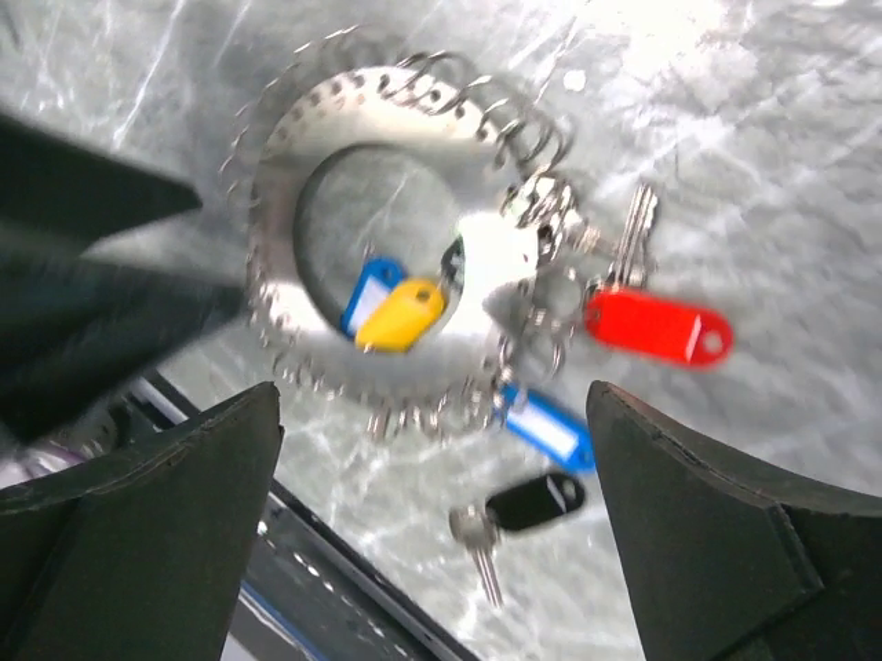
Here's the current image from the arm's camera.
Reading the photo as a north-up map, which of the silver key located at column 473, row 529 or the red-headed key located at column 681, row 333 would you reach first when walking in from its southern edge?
the silver key
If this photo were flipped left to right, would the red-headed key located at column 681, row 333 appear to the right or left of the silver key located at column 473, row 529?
left
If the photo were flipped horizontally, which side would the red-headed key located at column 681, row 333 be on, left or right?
left
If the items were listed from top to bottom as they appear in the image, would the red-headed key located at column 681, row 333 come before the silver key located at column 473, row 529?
yes
